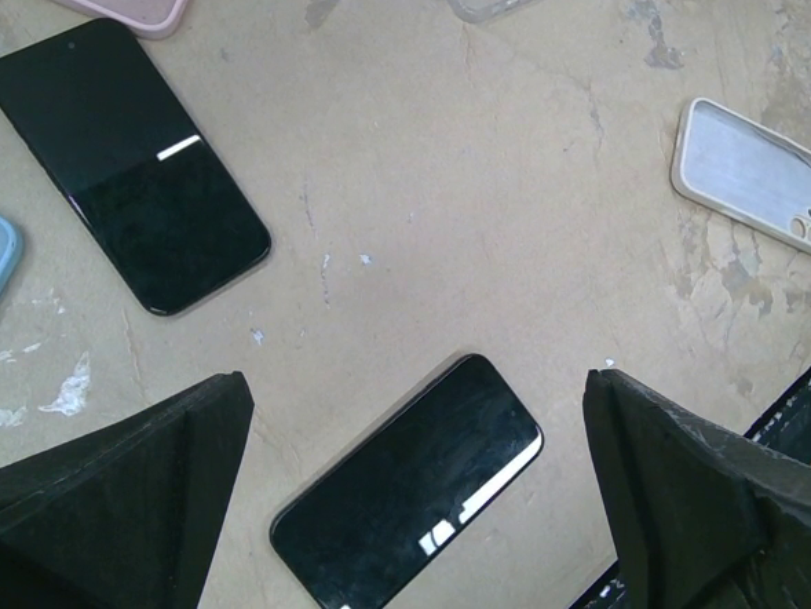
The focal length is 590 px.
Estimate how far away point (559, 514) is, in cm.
34.4
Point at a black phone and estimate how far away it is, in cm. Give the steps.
Pixel: (81, 93)
Opposite edges: (45, 40), (217, 288)
Apparent span = √((217 − 45)² + (288 − 40)²) = 302 px
Real span ≈ 14.8 cm
Distance = focal length × real span / apparent span = 590 × 14.8 / 302 = 28.9 cm
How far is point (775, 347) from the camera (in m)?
0.417
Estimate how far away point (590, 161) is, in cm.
39.1
